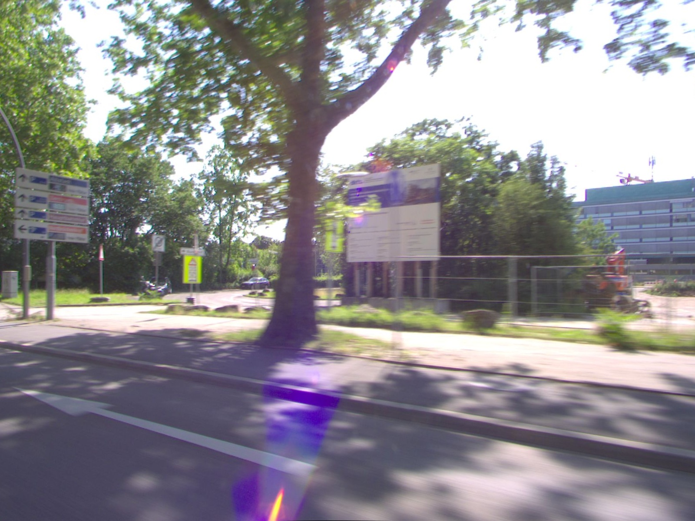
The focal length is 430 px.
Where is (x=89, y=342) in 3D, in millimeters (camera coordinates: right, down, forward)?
(-5592, 1716, 9058)

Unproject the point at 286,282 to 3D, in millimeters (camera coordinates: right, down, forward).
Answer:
(-1259, 435, 8726)

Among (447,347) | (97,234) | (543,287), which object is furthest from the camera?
(97,234)

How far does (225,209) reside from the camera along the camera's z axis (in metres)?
55.1

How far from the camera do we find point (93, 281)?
106ft

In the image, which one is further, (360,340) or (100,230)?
(100,230)

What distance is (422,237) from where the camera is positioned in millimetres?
19912

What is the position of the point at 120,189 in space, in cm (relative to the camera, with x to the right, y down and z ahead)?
(-2356, -715, 4370)

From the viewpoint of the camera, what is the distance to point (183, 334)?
9973mm

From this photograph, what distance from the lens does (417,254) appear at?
2002cm

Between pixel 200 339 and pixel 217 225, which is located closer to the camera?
pixel 200 339

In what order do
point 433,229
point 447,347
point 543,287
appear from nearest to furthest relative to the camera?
point 447,347 < point 433,229 < point 543,287

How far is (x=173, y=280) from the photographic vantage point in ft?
143

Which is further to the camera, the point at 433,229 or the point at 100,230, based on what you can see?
the point at 100,230

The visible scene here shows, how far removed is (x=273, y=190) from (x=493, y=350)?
5868 mm

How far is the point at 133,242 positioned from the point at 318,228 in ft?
97.9

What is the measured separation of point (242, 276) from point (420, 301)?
42.5 m

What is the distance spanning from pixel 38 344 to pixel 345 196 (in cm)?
1688

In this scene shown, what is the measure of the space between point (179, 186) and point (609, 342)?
42030 mm

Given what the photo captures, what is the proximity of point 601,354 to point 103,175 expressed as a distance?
37.5m

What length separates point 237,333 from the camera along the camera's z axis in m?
9.57

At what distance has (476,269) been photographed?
21.7 m

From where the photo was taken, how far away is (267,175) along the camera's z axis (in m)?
9.82
